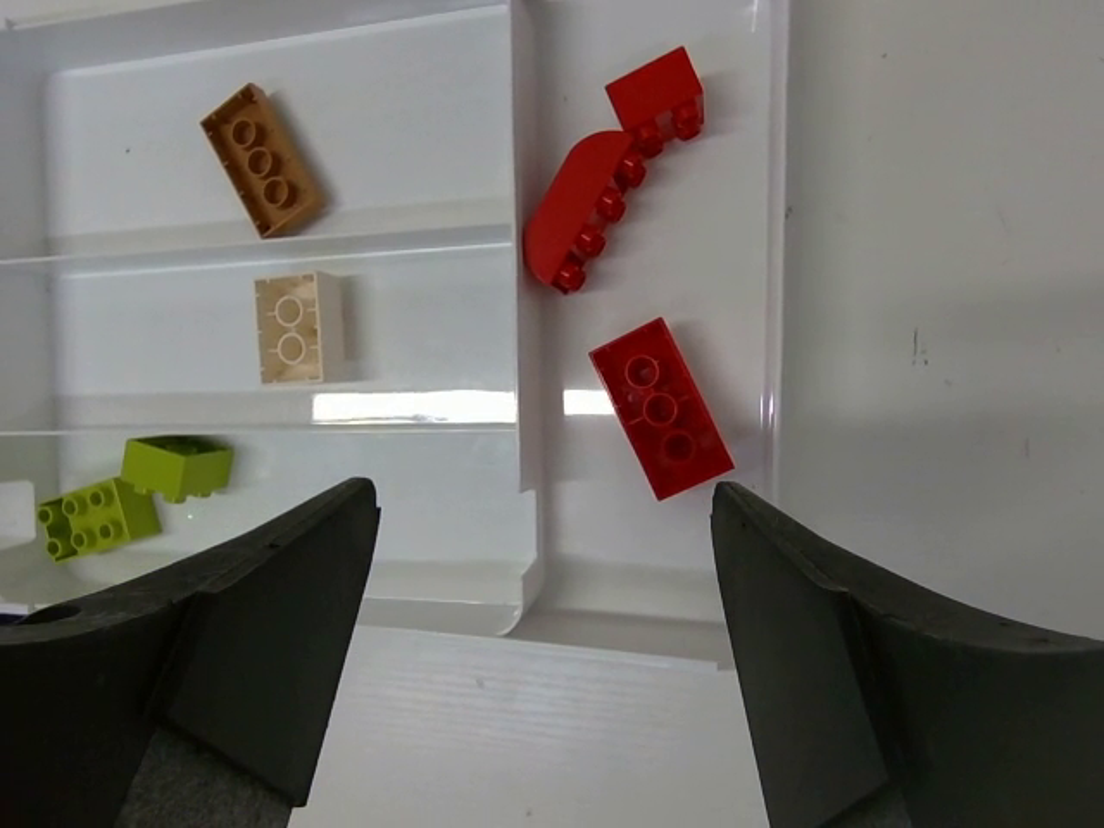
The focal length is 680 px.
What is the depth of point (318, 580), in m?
0.117
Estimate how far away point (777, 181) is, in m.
0.265
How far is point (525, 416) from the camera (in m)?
0.264
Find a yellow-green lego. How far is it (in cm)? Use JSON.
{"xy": [106, 516], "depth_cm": 31.7}
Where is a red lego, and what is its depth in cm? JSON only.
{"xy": [661, 409], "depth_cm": 26.0}
